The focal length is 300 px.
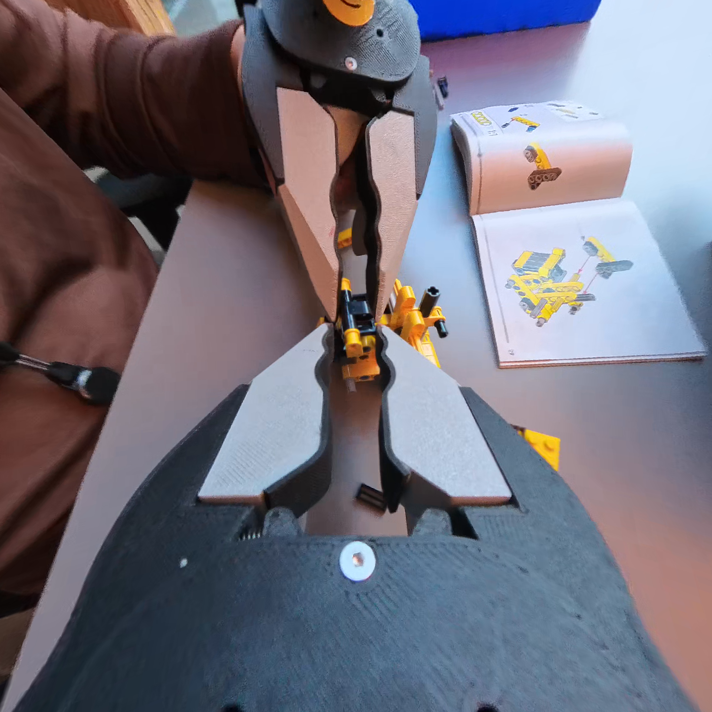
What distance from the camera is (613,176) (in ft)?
0.656

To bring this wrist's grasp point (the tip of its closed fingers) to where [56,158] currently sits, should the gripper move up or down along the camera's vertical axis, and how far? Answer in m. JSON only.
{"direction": "up", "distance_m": 0.151}

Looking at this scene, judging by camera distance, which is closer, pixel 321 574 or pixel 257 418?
pixel 321 574

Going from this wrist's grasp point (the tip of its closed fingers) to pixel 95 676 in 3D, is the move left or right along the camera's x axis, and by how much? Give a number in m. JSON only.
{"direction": "left", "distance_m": 0.033}

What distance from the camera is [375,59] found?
13.8cm

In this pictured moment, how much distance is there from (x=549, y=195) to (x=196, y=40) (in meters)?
0.279

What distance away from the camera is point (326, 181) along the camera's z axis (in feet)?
0.444

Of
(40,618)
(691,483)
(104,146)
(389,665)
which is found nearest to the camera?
(389,665)

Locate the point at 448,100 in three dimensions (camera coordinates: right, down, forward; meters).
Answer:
(0.088, -0.242, 0.283)

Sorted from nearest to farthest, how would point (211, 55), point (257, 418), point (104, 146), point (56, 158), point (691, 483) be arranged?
1. point (257, 418)
2. point (691, 483)
3. point (211, 55)
4. point (56, 158)
5. point (104, 146)

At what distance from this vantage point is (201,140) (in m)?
0.253

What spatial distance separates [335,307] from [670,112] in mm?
316

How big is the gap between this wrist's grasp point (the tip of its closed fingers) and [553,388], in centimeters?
11.2

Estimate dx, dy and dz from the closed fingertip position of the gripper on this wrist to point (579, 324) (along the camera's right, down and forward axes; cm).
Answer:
(13.0, -0.4, 2.0)

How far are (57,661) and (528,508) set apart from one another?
82 millimetres

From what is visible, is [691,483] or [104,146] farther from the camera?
[104,146]

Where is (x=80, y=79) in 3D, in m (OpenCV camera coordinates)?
(-0.219, -0.220, 0.237)

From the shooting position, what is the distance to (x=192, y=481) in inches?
2.59

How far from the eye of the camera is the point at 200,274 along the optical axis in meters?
0.241

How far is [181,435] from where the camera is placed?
0.612 feet

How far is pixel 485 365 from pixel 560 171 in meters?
0.147

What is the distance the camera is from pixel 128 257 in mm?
302

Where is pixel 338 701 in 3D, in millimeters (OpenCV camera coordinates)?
(-2, 43, 37)

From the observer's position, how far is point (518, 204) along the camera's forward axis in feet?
0.699

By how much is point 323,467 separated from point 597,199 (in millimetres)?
258

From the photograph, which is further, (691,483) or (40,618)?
(40,618)

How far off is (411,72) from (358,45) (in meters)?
0.027
